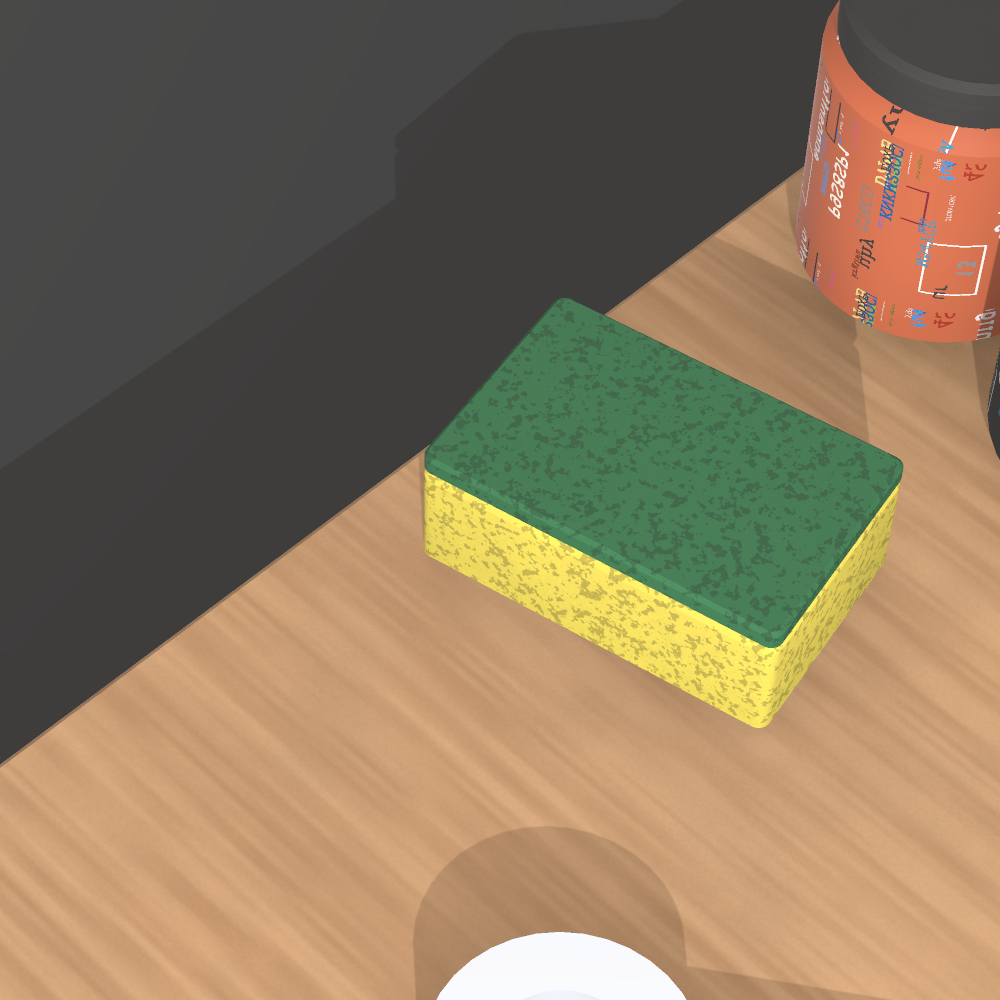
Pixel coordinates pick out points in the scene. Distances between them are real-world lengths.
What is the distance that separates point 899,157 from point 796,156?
1.269 feet

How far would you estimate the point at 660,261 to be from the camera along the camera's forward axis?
1.09m

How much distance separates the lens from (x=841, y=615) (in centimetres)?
73.0

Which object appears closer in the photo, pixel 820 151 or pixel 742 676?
pixel 742 676

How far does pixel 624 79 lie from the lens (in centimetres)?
99.5

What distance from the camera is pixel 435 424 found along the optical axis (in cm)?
103.9

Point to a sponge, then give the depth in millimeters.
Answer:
(660,509), 706 millimeters

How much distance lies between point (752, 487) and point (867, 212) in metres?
0.09

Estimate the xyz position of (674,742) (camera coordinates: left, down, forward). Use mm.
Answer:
(-42, 58, 713)

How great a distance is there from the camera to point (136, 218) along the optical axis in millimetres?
838

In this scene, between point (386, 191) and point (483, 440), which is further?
point (386, 191)

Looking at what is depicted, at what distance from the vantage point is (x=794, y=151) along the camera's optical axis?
1122mm

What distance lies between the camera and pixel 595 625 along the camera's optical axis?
722 mm

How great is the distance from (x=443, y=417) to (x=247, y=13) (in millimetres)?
249

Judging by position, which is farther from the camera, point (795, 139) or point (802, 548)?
point (795, 139)

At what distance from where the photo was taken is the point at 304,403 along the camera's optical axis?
3.165 feet

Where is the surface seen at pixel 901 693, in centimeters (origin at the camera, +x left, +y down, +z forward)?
(-9.8, 4.7, 72.3)

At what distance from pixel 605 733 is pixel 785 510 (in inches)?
2.71
